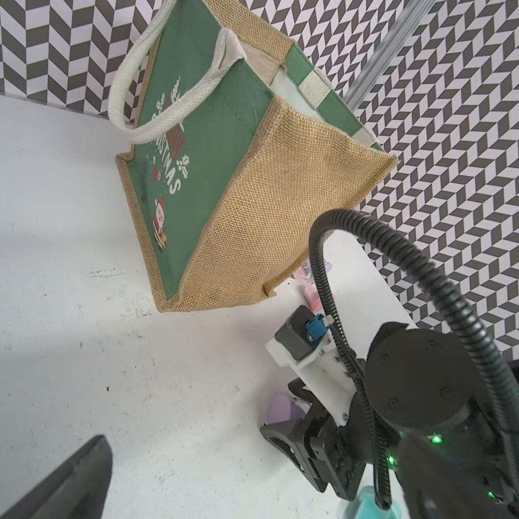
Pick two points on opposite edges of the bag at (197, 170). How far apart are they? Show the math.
Physical size: about 31.1 cm
Opposite edges: (137, 234), (305, 56)
Apparent size = sqrt((305 - 137)^2 + (234 - 56)^2) = 245 px
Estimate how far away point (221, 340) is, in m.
0.347
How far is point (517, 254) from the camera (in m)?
0.544
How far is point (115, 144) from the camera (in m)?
0.440
